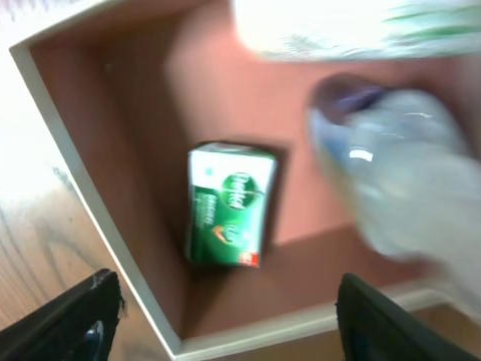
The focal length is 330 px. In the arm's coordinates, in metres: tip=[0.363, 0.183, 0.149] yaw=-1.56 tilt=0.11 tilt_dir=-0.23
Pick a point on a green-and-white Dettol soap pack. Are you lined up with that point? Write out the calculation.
Green-and-white Dettol soap pack: pixel (232, 168)
Where the gripper would land: (220, 169)
Gap right in the image ≈ 0.008 m
Gap up in the image ≈ 0.000 m
Image right, in the arm's axes = (cos(yaw), sin(yaw)) = (cos(-1.56), sin(-1.56)) = (0.011, -1.000)
Image up, in the arm's axes = (-sin(yaw), cos(yaw)) = (1.000, 0.011)
Move = gap right × image right + gap up × image up = 0.008 × (0.011, -1.000) + 0.000 × (1.000, 0.011) = (0.000, -0.008) m
Target = tip + move = (0.363, 0.183) + (0.000, -0.008) = (0.363, 0.175) m
Length of the move = √(0.000² + (-0.008)²) = 0.008 m
Lined up (within 0.02 m)? 0.008 < 0.02, so yes
